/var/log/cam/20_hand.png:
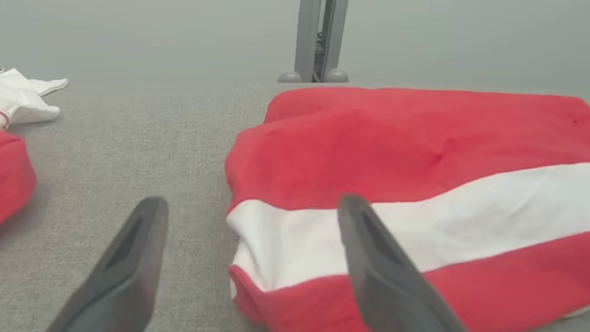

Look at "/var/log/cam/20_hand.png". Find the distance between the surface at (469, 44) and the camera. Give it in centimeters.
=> 67.8
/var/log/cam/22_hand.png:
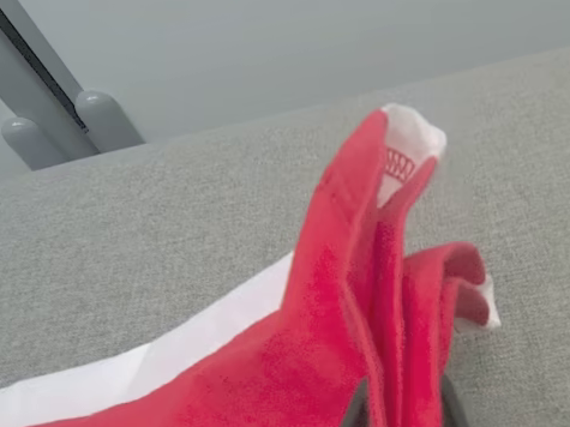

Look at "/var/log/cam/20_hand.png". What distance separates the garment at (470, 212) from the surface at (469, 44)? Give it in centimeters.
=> 55.7
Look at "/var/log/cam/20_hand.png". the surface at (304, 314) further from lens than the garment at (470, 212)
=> No
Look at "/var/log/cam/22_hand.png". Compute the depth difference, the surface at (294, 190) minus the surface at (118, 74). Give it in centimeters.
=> -33.4
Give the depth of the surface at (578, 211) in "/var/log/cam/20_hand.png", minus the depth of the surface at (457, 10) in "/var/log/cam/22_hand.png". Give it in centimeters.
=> -30.5
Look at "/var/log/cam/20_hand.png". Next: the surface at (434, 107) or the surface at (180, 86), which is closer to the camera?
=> surface at (434, 107)
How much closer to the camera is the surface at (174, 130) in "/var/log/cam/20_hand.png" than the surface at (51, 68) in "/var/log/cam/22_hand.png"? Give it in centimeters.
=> 27.6
